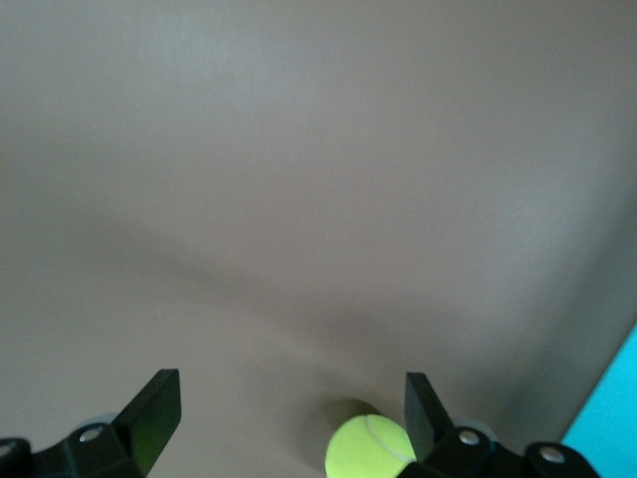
> How far does the small fuzzy yellow-green tennis ball sit from the gripper fingertips?
[A] 29.7cm [B] 15.2cm [C] 58.0cm
B
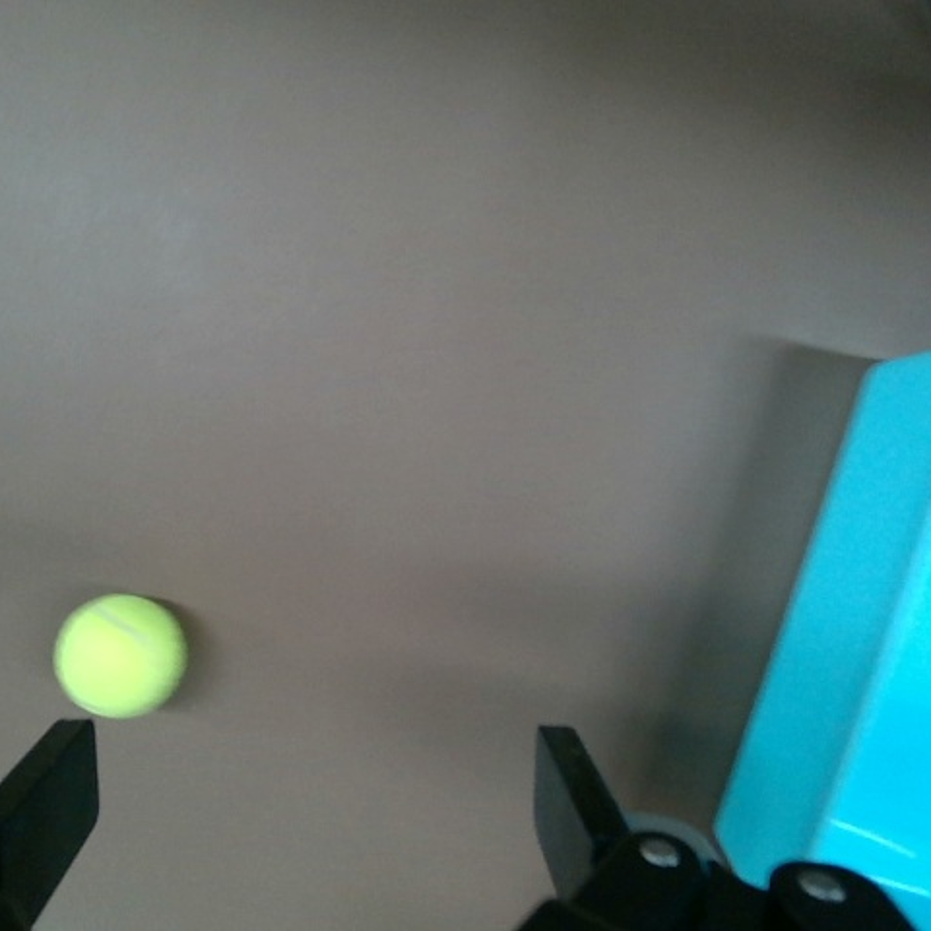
> How far does the small fuzzy yellow-green tennis ball sit from the gripper fingertips?
[A] 14.7cm [B] 7.4cm [C] 3.8cm [D] 29.0cm
D
